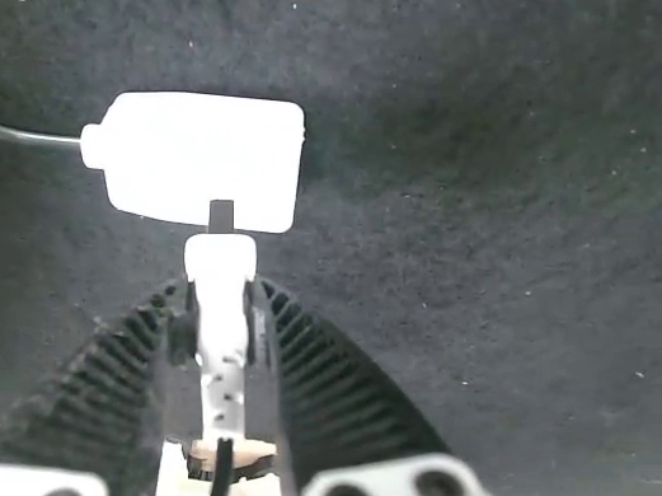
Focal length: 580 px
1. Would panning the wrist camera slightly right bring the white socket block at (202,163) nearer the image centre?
no
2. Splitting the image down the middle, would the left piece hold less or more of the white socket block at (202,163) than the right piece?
more
